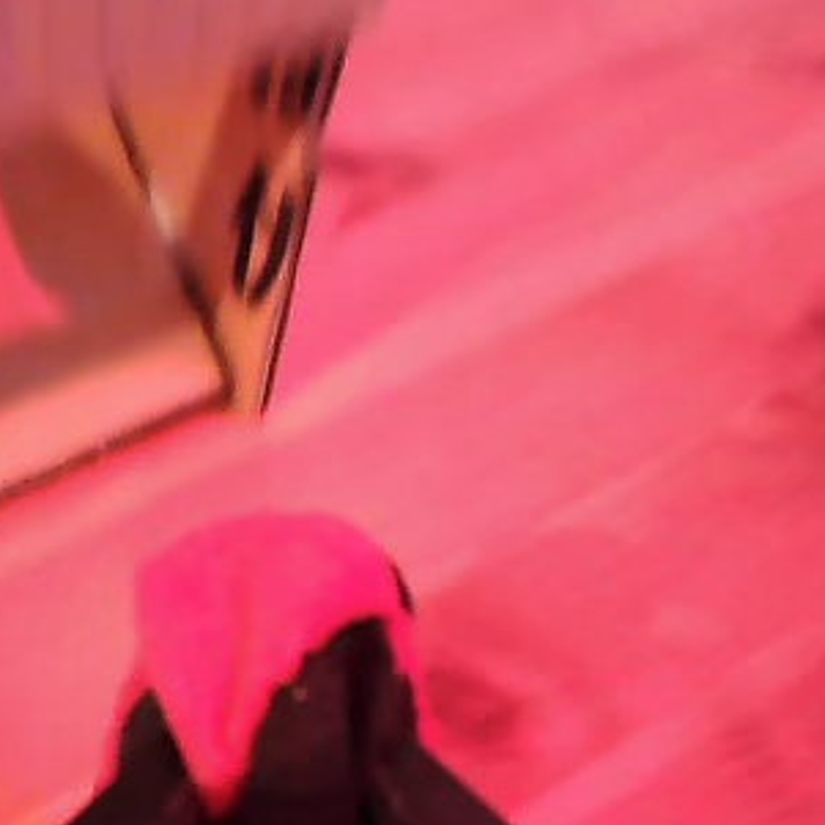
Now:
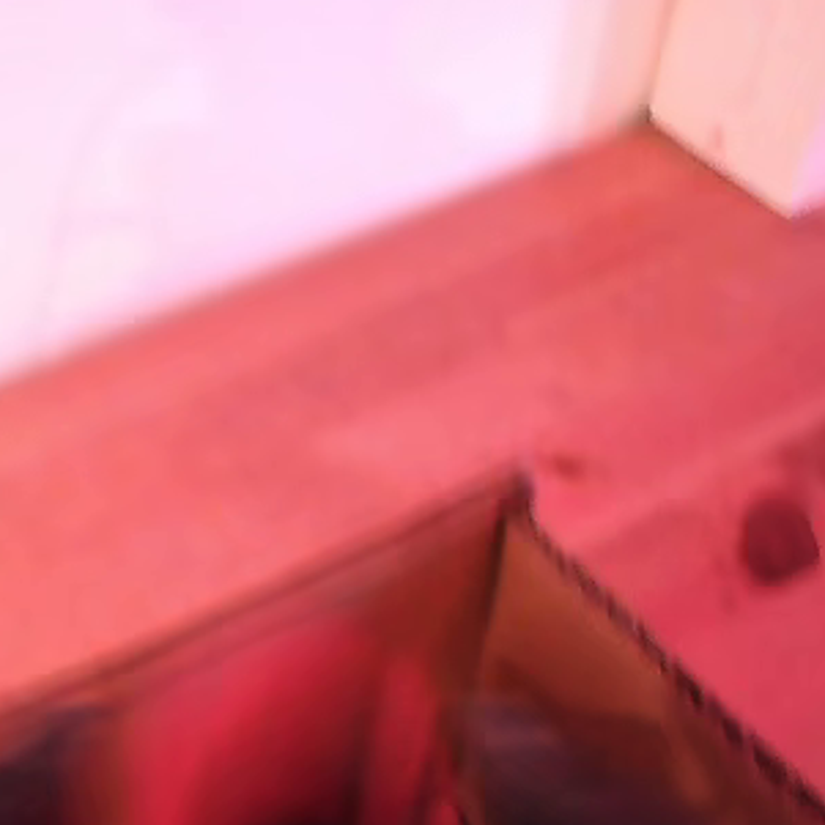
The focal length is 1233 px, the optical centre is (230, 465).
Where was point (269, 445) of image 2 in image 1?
out of view
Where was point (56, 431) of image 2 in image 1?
out of view
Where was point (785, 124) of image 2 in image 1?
out of view
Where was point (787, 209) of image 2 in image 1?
out of view
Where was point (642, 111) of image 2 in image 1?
out of view
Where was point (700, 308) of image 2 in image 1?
out of view
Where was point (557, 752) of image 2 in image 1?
on the gripper
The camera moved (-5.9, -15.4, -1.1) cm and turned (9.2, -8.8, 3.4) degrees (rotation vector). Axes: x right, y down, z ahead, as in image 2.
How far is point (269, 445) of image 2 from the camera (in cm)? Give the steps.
Same point in image 1: out of view, so can't triangulate
Estimated depth ~ 45.8 cm
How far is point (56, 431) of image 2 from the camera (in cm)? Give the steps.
Same point in image 1: out of view, so can't triangulate
Estimated depth ~ 46.8 cm
